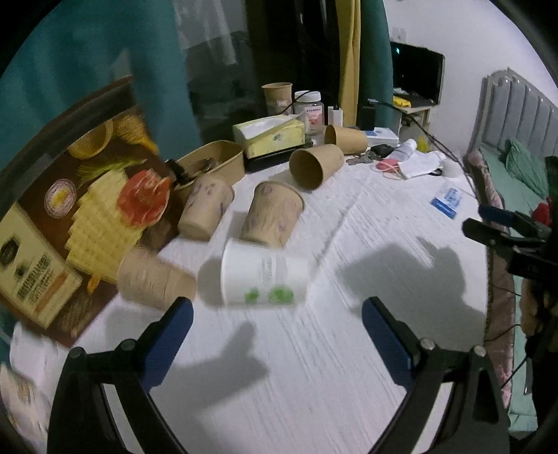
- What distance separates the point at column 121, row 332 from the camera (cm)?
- Approximately 22 cm.
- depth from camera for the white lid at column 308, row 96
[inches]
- Approximately 17 in.
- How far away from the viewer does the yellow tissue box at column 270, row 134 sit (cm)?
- Approximately 37 cm.
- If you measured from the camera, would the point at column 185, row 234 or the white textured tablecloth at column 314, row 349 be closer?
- The white textured tablecloth at column 314, row 349.
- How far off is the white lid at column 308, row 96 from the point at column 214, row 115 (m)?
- Approximately 0.67 m.
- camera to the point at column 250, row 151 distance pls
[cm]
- Approximately 38 cm.
